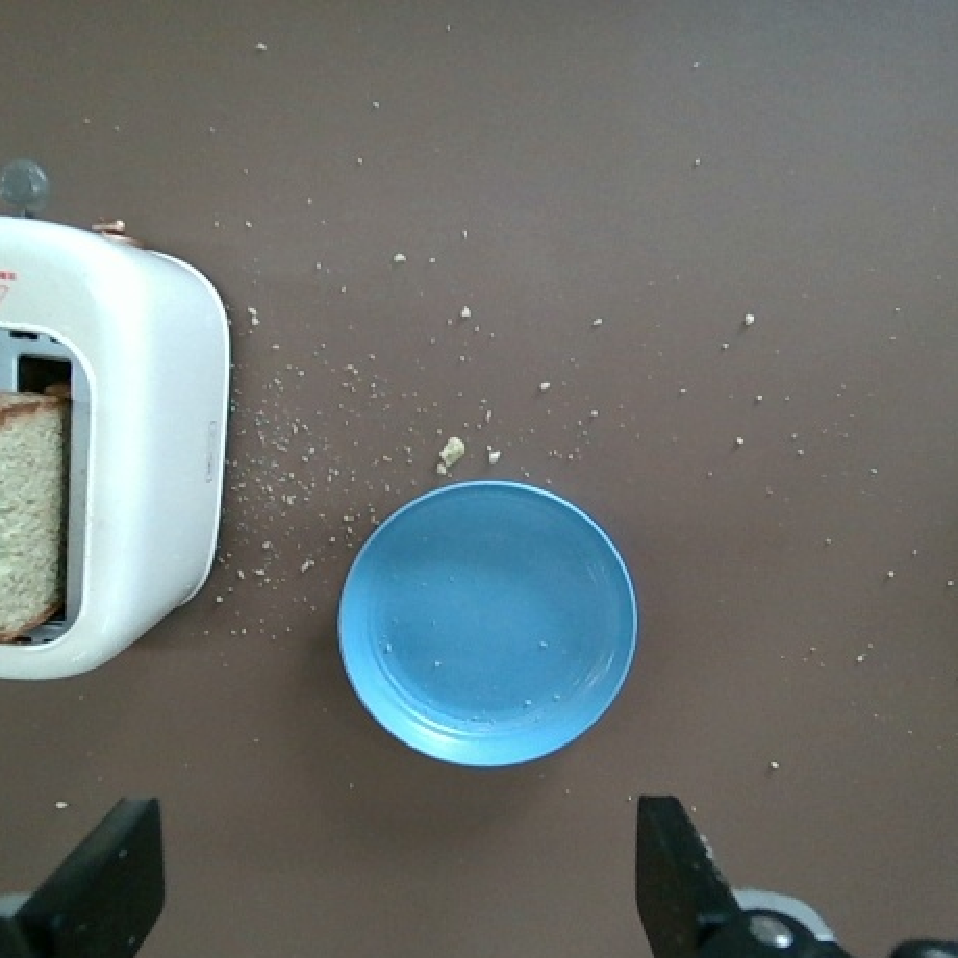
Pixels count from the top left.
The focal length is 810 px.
After a horizontal flip of this photo, the white two-slot toaster would be on which side of the gripper: left or right?
(A) left
(B) right
(B)
If you covered the half of the photo that doesn't show the white two-slot toaster, which half would stay visible, left or right?
(A) right
(B) left
(B)
